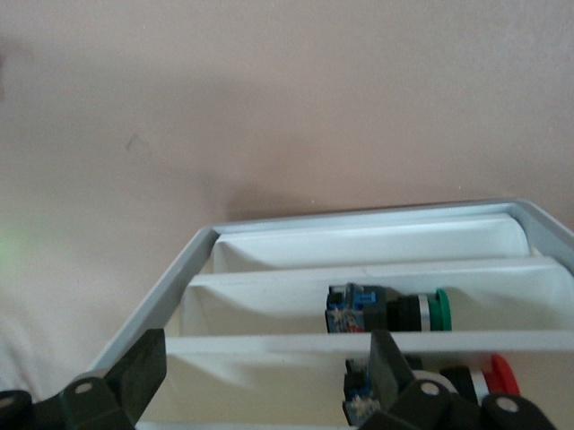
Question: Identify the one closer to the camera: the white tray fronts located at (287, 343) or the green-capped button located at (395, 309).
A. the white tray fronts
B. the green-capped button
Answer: A

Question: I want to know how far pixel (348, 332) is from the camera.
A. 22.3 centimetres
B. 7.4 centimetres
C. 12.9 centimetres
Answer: A

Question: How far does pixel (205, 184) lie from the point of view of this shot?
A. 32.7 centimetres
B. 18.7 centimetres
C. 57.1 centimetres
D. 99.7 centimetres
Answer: A

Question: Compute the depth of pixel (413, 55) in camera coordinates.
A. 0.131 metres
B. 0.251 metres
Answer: B

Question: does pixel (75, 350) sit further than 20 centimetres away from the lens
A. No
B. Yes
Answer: B

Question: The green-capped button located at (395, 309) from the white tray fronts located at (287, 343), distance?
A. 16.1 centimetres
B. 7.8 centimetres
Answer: B

